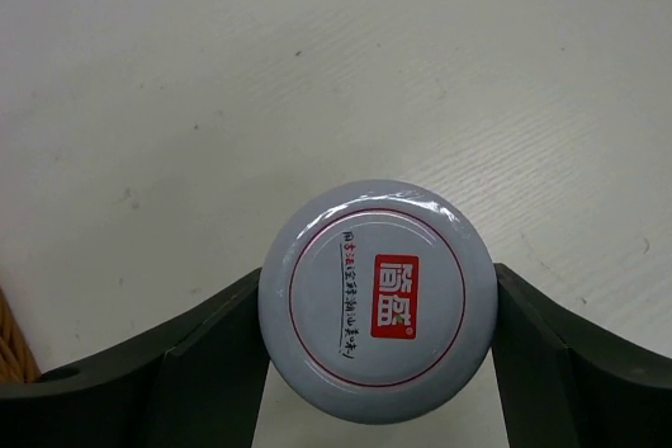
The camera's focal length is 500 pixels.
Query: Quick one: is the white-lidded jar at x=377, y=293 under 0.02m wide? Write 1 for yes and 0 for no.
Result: 0
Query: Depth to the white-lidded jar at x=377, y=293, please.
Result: Maybe 122mm.
